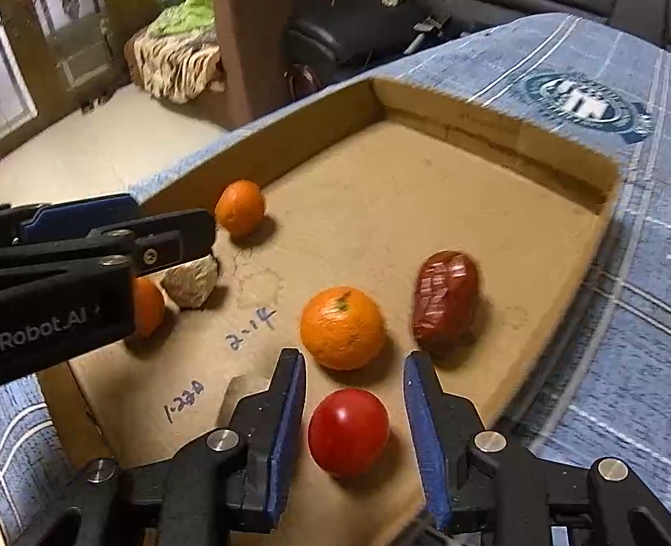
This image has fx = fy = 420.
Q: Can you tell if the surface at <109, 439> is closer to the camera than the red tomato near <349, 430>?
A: No.
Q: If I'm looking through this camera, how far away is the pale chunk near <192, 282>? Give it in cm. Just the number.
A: 19.4
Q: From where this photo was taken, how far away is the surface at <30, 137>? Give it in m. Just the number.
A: 2.326
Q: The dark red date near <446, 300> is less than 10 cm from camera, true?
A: No.
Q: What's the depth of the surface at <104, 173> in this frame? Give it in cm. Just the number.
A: 179.0
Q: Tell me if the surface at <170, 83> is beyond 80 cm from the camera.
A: Yes.
